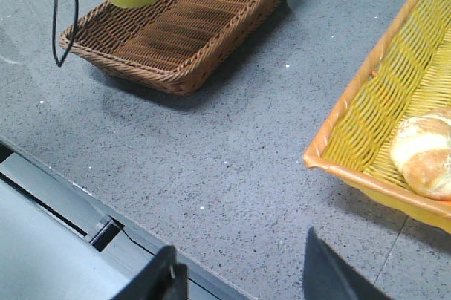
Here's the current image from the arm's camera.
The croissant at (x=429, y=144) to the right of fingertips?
Yes.

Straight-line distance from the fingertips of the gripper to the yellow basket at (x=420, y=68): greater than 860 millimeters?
No.

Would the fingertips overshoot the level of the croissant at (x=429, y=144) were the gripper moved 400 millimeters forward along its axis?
Yes.

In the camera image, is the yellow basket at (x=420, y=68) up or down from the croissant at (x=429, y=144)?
Up.

